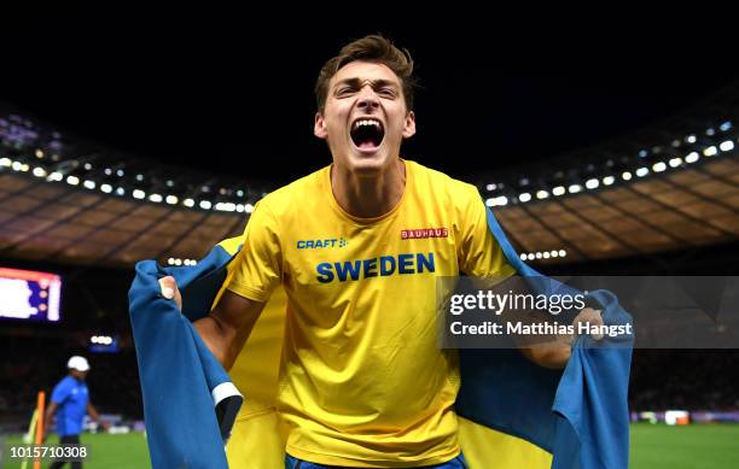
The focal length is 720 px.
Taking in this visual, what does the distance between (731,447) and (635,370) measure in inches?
754

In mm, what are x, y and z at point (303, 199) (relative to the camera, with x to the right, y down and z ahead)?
(-278, -148, 3027)

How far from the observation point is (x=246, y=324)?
2984 millimetres

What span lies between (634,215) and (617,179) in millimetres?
2663

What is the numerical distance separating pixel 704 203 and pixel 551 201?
487cm

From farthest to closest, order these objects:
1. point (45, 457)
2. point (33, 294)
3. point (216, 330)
point (33, 294), point (45, 457), point (216, 330)

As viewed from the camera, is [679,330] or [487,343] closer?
[487,343]

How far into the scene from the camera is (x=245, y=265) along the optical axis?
2912mm

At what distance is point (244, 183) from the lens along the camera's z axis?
26.5m

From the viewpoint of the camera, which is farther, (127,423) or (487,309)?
(127,423)

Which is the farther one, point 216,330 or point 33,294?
point 33,294

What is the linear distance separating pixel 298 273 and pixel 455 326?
0.70 metres

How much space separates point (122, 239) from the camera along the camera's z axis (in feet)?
89.3

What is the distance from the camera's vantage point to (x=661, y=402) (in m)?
31.3

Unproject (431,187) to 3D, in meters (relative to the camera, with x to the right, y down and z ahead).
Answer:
(0.27, -0.20, 3.10)

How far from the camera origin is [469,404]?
3.16 metres

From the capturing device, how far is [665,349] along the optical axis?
32.1m

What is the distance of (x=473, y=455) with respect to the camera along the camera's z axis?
10.2ft

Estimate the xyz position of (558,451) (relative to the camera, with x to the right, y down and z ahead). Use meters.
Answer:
(0.71, 0.82, 2.70)

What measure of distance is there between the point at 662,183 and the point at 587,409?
70.1 feet

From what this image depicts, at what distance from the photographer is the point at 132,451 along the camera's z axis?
16234mm

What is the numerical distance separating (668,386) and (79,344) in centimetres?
2667

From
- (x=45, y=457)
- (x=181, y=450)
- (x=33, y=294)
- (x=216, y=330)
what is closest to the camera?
(x=181, y=450)
